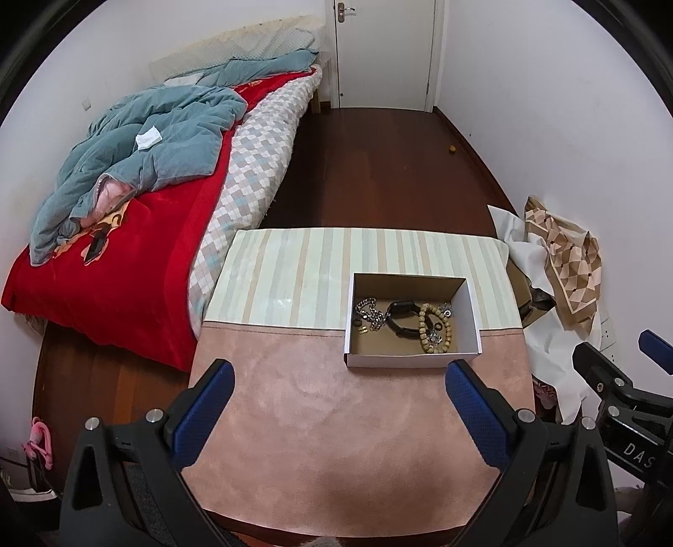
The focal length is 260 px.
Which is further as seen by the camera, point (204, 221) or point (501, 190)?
point (501, 190)

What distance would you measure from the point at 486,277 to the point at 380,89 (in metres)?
2.170

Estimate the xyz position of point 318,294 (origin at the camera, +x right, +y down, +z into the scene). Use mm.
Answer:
(-34, 15, 436)

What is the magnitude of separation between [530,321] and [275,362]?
0.813m

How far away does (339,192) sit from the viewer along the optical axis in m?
1.261

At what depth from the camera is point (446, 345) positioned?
0.369 m

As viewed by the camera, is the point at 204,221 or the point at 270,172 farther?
the point at 270,172

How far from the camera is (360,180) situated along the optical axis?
131.2 centimetres

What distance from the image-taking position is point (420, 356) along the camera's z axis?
303 mm

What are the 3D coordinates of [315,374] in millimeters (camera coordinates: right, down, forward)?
(-34, 131, 364)

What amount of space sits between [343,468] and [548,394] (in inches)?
29.06

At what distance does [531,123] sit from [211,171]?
4.335 feet

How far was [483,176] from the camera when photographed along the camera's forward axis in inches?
52.96

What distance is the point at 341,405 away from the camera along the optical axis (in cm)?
33.9

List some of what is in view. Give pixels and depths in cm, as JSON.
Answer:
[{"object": "box", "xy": [410, 362], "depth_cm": 33.0}, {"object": "table", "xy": [319, 421], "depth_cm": 32.7}]

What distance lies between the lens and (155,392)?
29.20 inches

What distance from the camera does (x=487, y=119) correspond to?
113.7 centimetres

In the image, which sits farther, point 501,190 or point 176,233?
point 501,190
